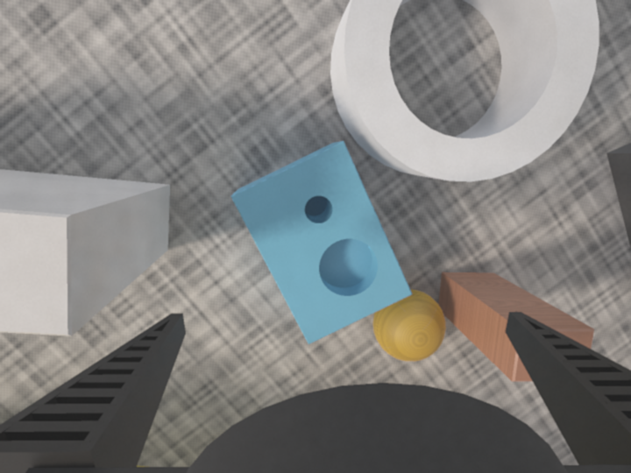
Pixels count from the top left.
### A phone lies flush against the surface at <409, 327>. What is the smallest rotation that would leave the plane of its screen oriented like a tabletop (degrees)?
25

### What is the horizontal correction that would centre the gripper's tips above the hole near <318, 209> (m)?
0.028

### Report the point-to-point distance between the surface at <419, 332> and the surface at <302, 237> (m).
0.078

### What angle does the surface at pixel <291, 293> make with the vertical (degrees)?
90

